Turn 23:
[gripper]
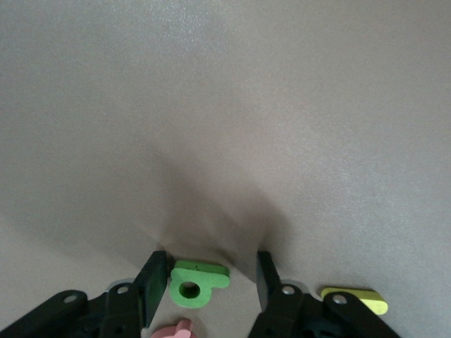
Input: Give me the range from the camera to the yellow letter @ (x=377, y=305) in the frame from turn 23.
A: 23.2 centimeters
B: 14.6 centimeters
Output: B
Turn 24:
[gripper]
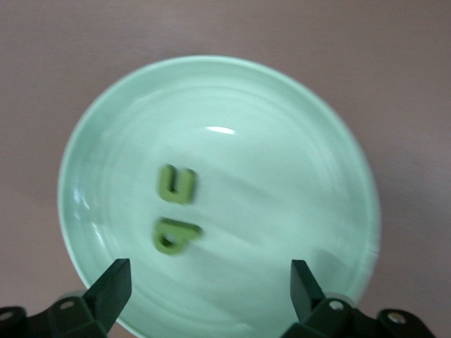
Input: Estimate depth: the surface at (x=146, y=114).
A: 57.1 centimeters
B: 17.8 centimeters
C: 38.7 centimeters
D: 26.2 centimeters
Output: B
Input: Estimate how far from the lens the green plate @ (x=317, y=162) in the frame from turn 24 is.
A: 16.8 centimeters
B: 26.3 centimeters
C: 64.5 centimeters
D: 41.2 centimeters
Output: A
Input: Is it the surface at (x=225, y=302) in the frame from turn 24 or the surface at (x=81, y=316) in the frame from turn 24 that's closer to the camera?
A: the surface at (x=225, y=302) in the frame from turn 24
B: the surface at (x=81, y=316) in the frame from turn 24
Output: B
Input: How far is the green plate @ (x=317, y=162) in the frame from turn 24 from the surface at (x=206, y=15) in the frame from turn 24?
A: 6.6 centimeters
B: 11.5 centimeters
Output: B
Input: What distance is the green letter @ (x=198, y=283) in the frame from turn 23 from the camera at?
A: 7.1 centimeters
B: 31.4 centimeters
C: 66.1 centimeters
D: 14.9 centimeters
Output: D
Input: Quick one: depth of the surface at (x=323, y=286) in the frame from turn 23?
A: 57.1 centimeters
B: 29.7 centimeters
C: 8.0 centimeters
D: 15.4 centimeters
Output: D
